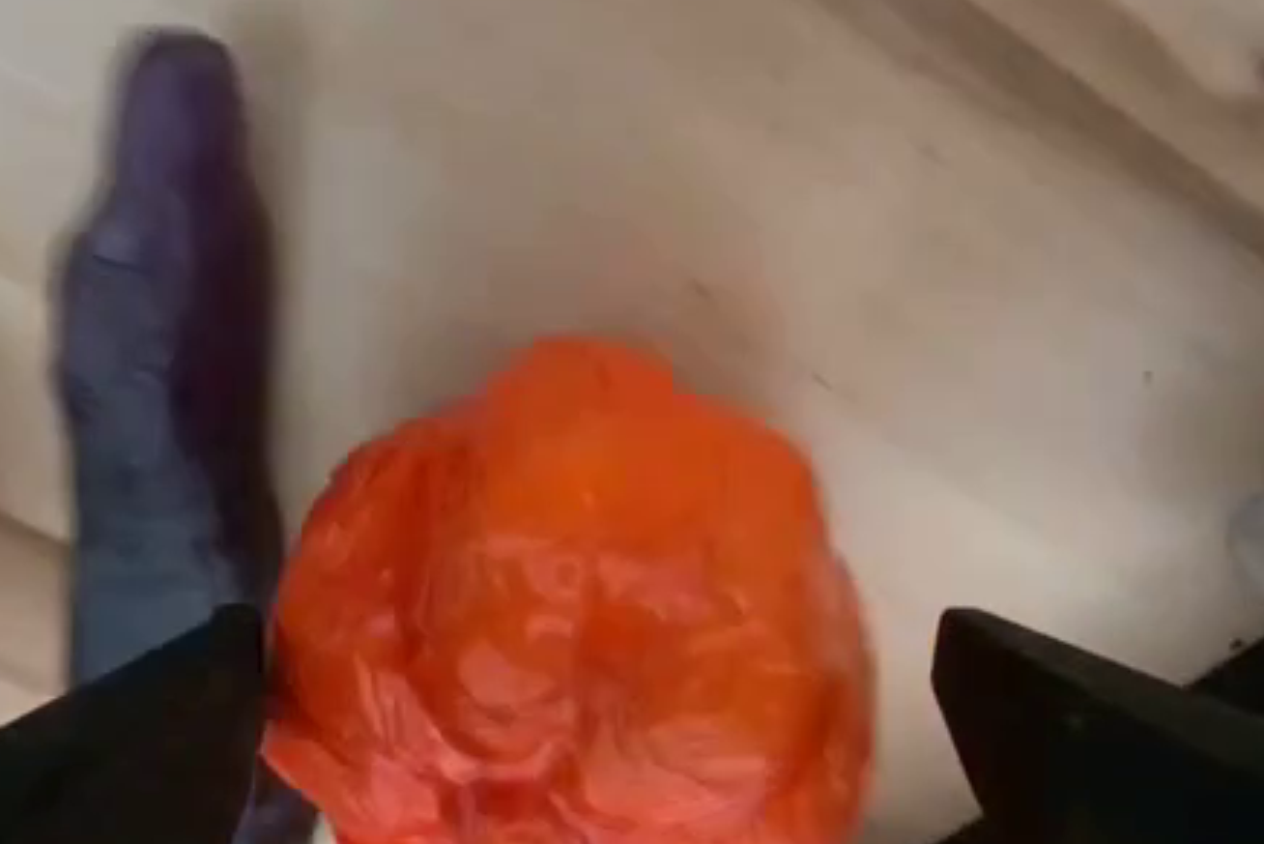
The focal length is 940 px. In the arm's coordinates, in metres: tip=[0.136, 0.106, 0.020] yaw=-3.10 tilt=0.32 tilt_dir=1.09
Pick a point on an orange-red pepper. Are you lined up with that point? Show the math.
Orange-red pepper: pixel (578, 651)
Going straight down, the gripper lands at: (618, 646)
Offset right in the picture ~ -0.003 m
Offset up in the picture ~ 0.013 m
Picture right, in the arm's axes = (cos(yaw), sin(yaw)) = (cos(-3.10), sin(-3.10)) = (-0.999, -0.042)
Picture up, in the arm's axes = (-sin(yaw), cos(yaw)) = (0.042, -0.999)
Move = offset right * picture right + offset up * picture up = -0.003 * (-0.999, -0.042) + 0.013 * (0.042, -0.999) = (0.004, -0.013) m
Target = tip + move = (0.136, 0.106) + (0.004, -0.013) = (0.140, 0.093) m
Length of the move = sqrt(0.004**2 + (-0.013)**2) = 0.014 m
Lined up (within 0.02 m)? 0.014 < 0.02, so yes
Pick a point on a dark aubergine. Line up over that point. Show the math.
Dark aubergine: pixel (172, 422)
Going straight down, the gripper lands at: (618, 646)
Offset right in the picture ~ -0.057 m
Offset up in the picture ~ 0.016 m
Picture right, in the arm's axes = (cos(yaw), sin(yaw)) = (cos(-3.10), sin(-3.10)) = (-0.999, -0.042)
Picture up, in the arm's axes = (-sin(yaw), cos(yaw)) = (0.042, -0.999)
Move = offset right * picture right + offset up * picture up = -0.057 * (-0.999, -0.042) + 0.016 * (0.042, -0.999) = (0.058, -0.014) m
Target = tip + move = (0.136, 0.106) + (0.058, -0.014) = (0.194, 0.092) m
Length of the move = sqrt(0.058**2 + (-0.014)**2) = 0.060 m
Lined up before the move (within 0.02 m)? 0.060 >= 0.02, so no
